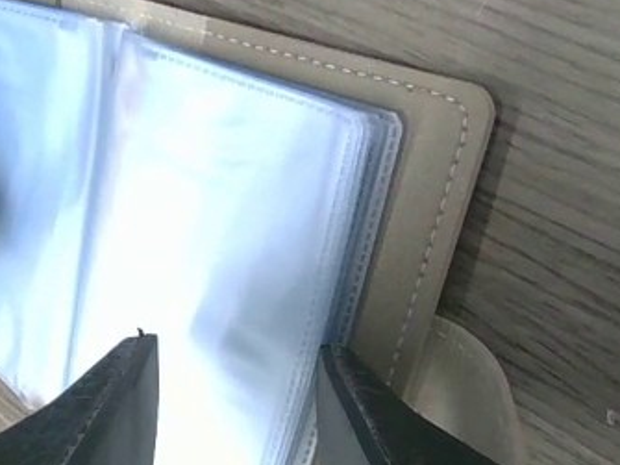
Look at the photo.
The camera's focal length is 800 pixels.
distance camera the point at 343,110 roughly 0.143 metres
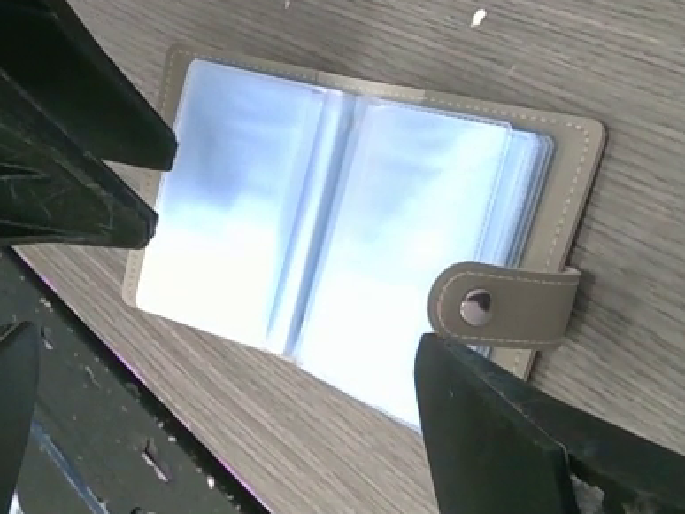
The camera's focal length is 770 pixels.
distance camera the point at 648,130 roughly 0.218 metres
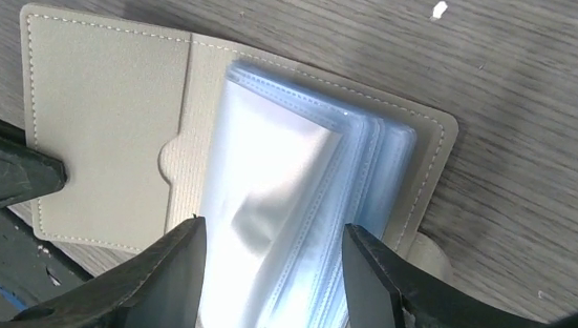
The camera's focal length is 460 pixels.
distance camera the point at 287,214 roughly 0.148 metres
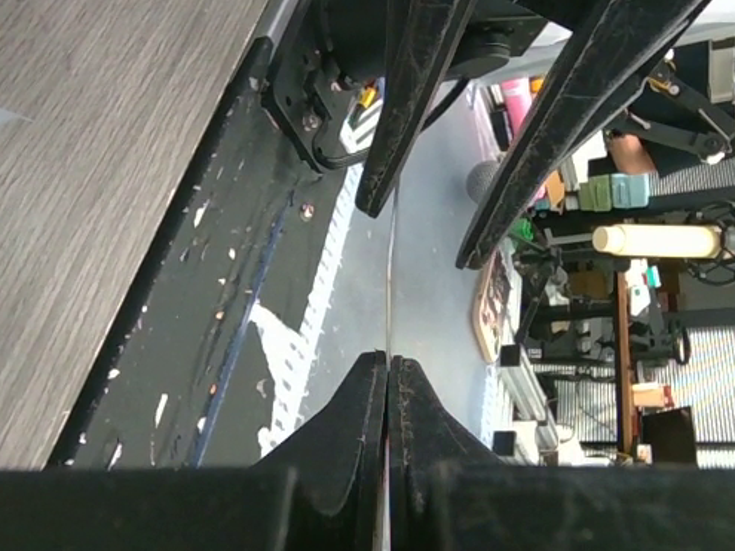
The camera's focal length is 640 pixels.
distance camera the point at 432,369 roughly 0.568 metres
